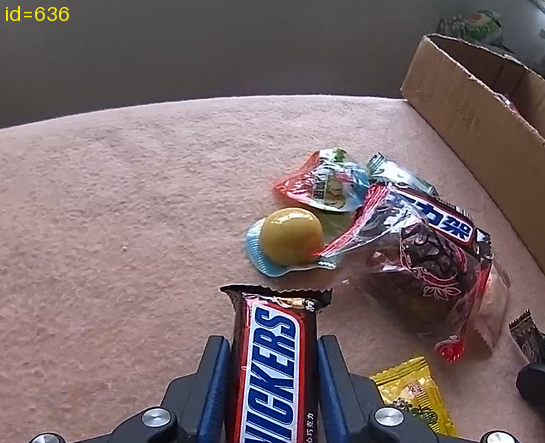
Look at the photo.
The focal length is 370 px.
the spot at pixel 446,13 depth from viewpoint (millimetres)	717
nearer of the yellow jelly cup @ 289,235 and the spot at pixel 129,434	spot at pixel 129,434
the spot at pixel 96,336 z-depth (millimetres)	124
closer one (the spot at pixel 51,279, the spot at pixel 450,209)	spot at pixel 51,279
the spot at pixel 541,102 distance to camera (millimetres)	307
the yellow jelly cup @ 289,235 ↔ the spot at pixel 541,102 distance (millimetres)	345
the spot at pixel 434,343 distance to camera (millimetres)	143
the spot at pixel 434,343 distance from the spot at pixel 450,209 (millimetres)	74
